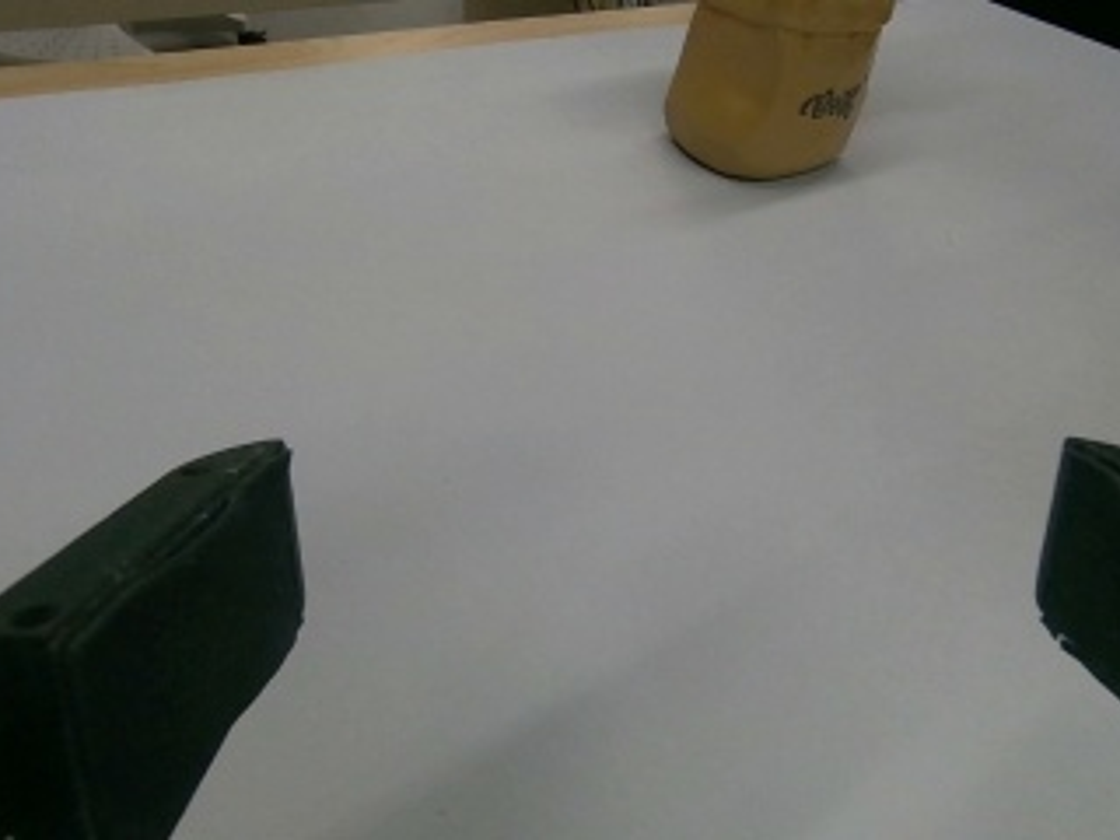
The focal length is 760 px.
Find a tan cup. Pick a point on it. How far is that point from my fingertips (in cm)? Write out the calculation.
Where the fingertips would meet: pixel (653, 470), depth ≈ 11.4 cm
Tan cup: pixel (764, 96), depth ≈ 29.6 cm
Ahead = object depth - fingertip depth = 29.6 - 11.4 = 18.2 cm
Right of the fingertips ≈ 5.9 cm
Down from the fingertips ≈ -13.4 cm
Straight-line distance = √(ahead² + right² + down²) = √(18.2² + 5.9² + (-13.4)²) = 23.4 cm
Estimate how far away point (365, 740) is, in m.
0.138
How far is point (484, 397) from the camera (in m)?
0.208
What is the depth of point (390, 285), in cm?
24.1
